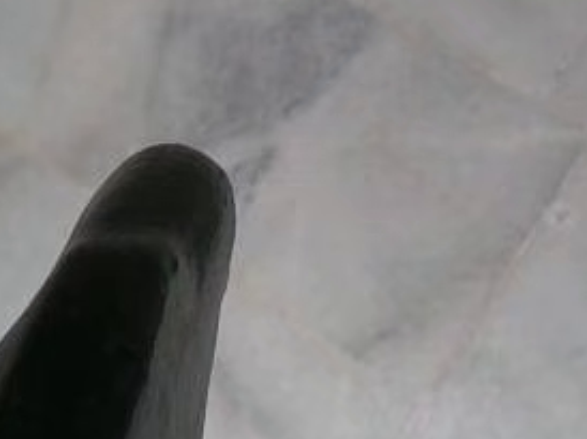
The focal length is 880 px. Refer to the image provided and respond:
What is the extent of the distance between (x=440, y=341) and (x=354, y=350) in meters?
0.066

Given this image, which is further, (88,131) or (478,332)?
(88,131)

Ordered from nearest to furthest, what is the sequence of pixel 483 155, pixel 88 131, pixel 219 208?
pixel 219 208 → pixel 483 155 → pixel 88 131

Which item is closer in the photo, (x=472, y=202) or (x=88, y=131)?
(x=472, y=202)

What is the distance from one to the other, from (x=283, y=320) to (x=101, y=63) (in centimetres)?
24.5

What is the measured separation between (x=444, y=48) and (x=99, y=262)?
557 mm

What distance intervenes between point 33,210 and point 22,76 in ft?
0.361

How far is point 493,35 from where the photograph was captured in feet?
1.944

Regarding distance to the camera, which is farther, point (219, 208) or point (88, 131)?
point (88, 131)

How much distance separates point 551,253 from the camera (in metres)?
0.604

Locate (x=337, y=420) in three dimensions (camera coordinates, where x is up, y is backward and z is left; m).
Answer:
(-0.152, -0.676, -0.034)

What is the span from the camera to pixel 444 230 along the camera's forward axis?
0.626 metres

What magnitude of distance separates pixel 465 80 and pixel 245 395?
297mm

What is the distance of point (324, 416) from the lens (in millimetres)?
679

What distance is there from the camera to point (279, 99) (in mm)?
650

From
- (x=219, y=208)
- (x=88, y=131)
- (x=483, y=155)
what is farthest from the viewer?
(x=88, y=131)

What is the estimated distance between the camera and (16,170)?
738mm

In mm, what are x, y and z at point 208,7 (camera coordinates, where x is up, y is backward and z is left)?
(159, -655, 64)

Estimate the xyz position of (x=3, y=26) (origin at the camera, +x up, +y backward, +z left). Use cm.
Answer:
(15.6, -71.8, 23.4)

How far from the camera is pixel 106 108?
69.8cm

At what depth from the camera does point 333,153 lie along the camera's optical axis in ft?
2.113

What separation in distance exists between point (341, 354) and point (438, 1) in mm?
270

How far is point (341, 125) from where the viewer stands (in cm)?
63.8
